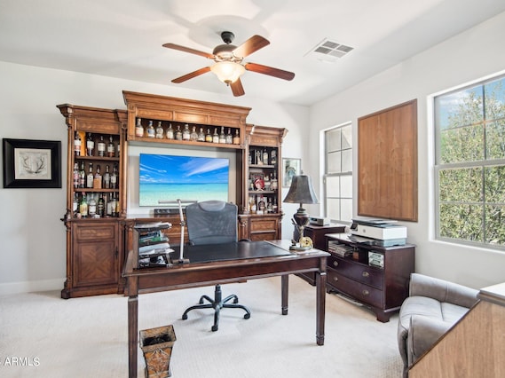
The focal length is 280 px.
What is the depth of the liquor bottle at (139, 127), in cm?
356.4
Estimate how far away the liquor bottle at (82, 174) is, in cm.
354.9
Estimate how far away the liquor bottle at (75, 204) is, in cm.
347.9
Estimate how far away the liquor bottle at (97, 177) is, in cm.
360.0
